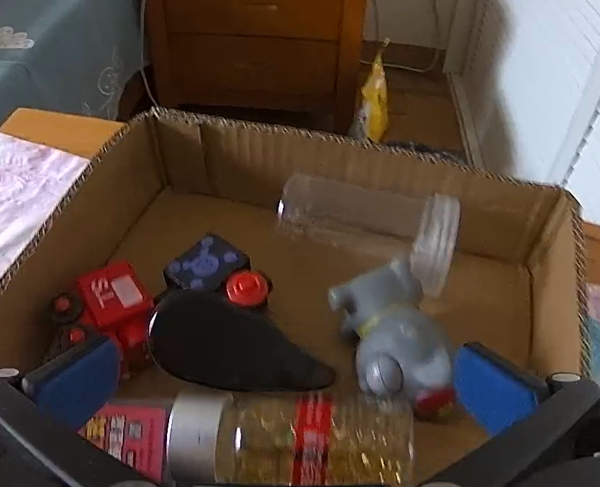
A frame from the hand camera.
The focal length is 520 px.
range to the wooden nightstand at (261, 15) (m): 1.00
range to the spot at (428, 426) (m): 0.23
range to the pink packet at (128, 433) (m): 0.21
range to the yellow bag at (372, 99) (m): 0.92
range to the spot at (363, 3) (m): 0.96
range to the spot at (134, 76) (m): 1.06
